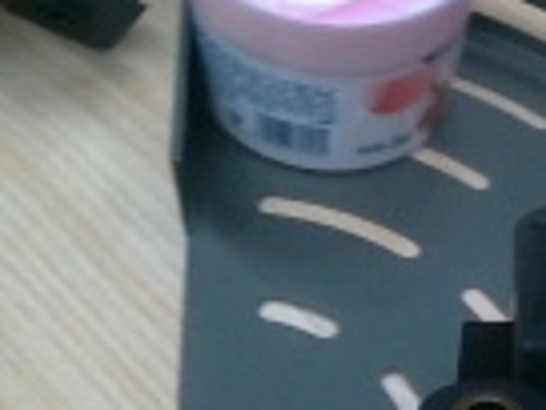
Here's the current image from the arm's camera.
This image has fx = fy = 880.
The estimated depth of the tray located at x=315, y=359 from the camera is 27.2 centimeters.
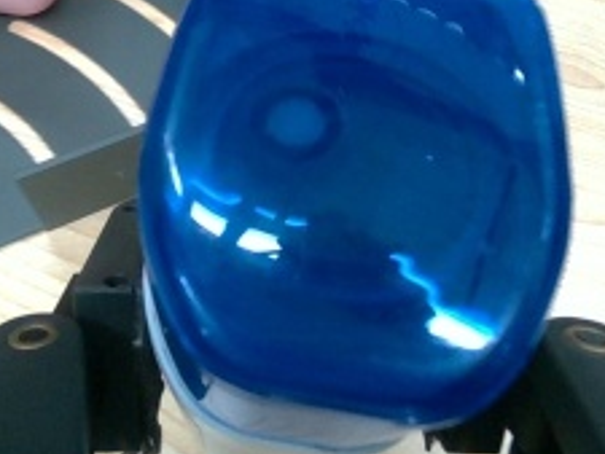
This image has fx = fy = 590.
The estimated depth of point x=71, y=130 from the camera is 22.5 centimeters.
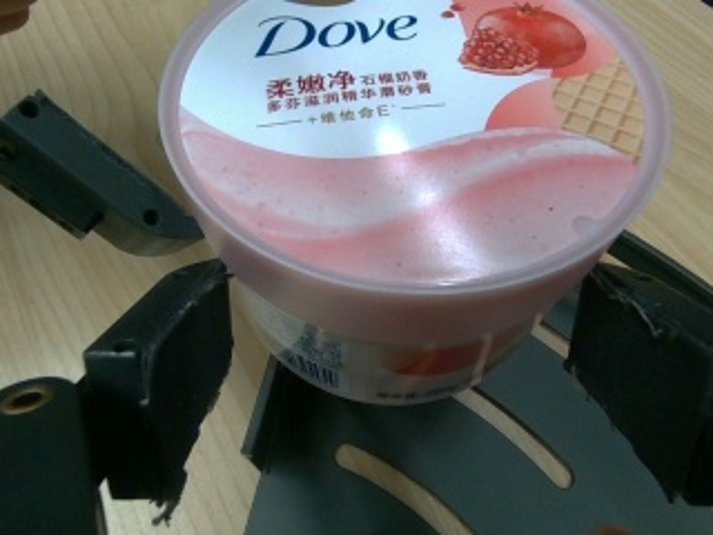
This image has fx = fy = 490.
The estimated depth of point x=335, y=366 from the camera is 8.4 centimeters.
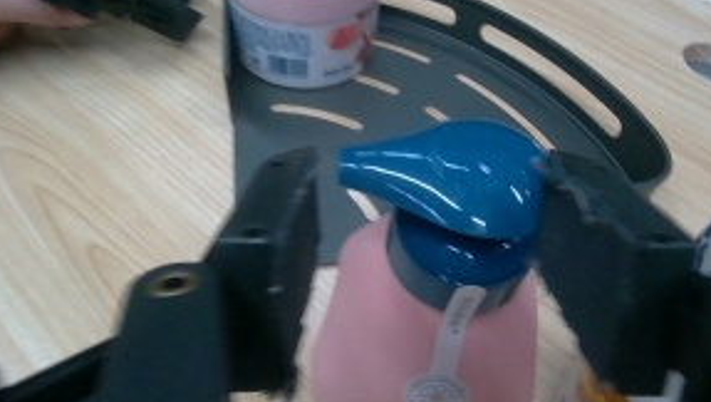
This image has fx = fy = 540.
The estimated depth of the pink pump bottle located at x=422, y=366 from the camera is 14.1 centimeters.
